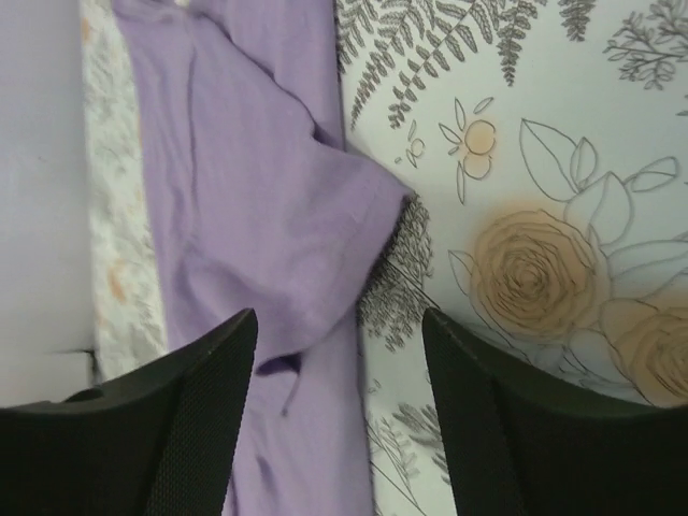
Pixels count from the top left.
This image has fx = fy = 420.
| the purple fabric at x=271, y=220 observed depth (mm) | 208 |
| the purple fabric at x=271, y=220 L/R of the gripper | left |
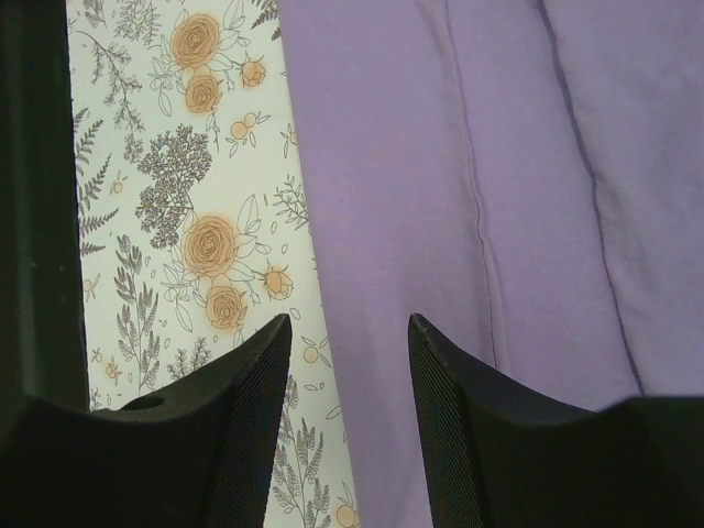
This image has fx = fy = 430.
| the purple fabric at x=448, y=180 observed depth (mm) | 235 |
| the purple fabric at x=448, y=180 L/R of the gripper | right |
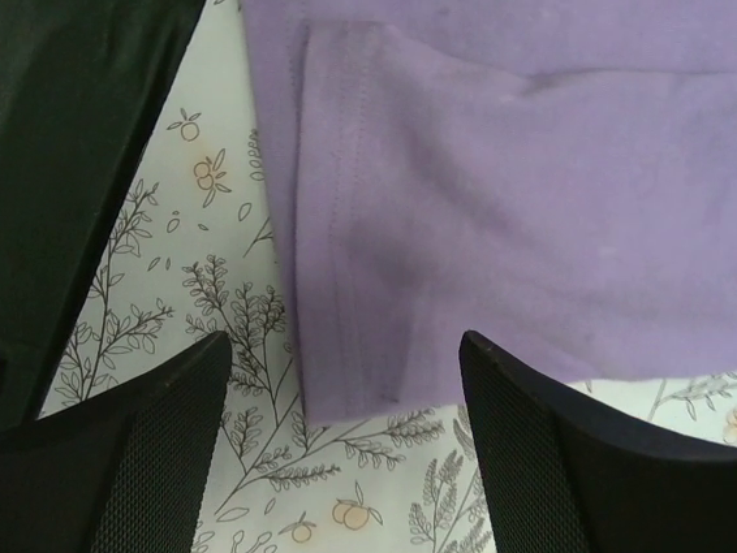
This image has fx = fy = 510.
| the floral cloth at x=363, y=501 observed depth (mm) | 185 |
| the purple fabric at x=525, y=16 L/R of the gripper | right |
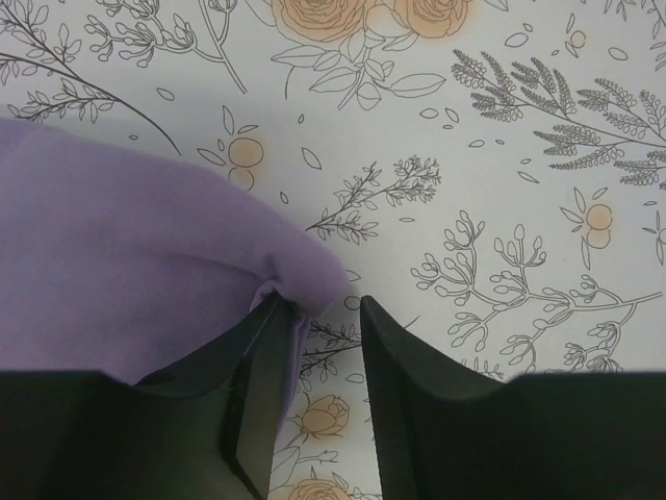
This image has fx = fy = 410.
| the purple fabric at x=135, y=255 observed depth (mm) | 148 |
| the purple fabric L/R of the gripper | left |
